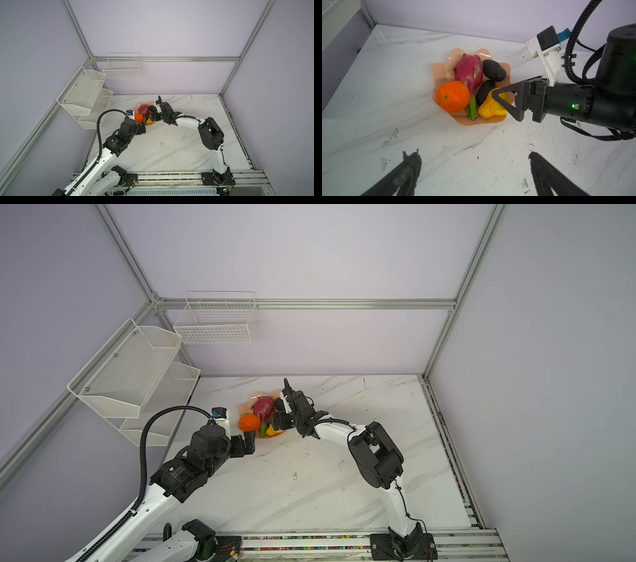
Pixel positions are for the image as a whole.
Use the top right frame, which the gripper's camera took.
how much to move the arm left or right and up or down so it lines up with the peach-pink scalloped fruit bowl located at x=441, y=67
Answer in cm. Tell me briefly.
Slide 10.8 cm to the left and 1.2 cm up.
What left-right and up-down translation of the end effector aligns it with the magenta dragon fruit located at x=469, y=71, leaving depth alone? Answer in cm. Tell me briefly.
That's 2.2 cm to the left and 1.2 cm up.
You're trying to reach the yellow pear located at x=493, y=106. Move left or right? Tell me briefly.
I'm going with right.
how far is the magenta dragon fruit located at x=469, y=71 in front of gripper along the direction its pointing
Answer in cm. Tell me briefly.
Close to 23.0 cm.
